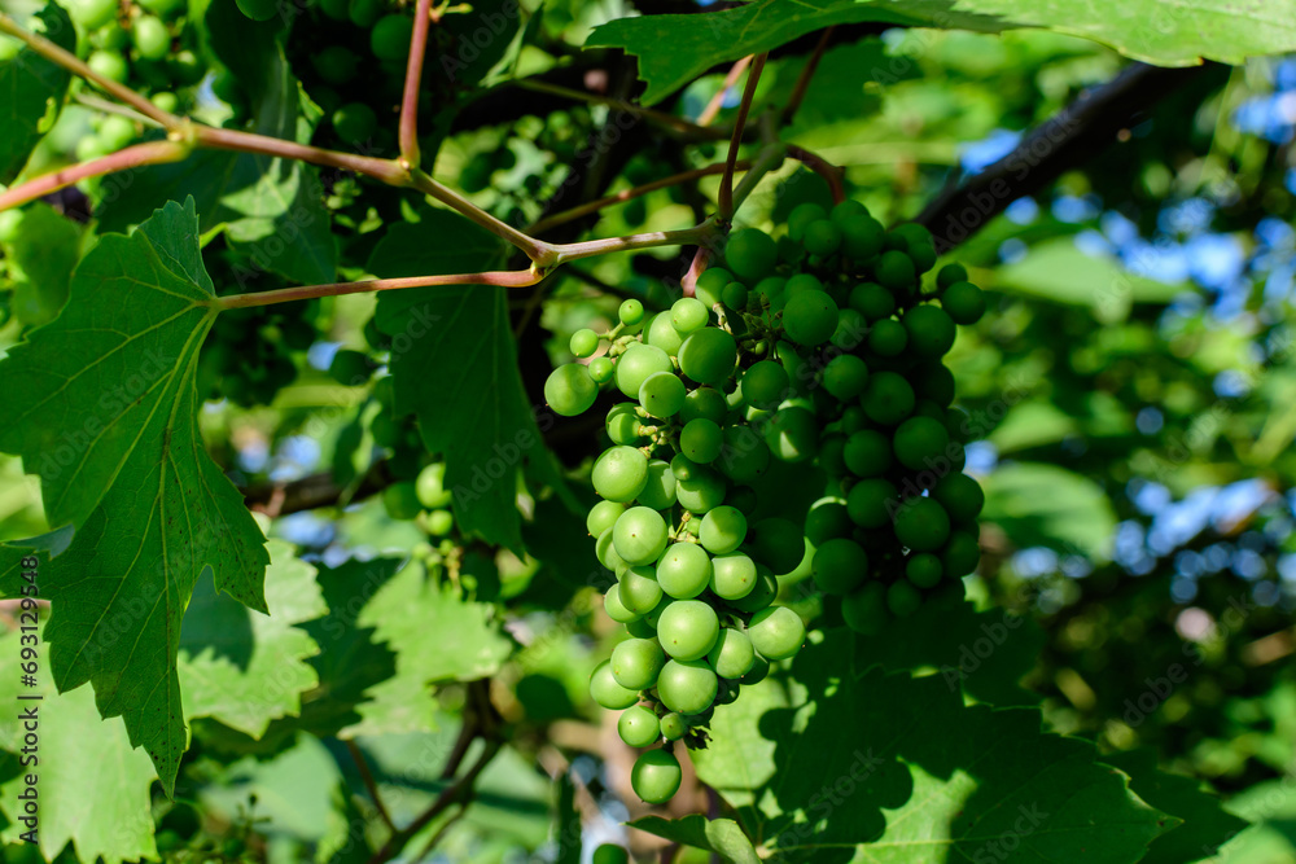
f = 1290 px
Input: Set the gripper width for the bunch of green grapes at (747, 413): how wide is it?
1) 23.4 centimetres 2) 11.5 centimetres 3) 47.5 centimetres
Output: 2
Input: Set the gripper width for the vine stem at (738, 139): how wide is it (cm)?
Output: 0.3 centimetres
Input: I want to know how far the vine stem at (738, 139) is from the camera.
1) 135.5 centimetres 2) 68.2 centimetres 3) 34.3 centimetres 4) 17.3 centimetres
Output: 3
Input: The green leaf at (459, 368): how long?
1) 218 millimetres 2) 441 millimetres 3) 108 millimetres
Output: 3
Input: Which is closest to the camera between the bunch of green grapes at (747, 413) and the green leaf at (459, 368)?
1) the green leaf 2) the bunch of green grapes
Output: 2
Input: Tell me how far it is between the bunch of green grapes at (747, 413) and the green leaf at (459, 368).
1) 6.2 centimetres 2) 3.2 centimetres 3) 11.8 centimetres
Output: 3
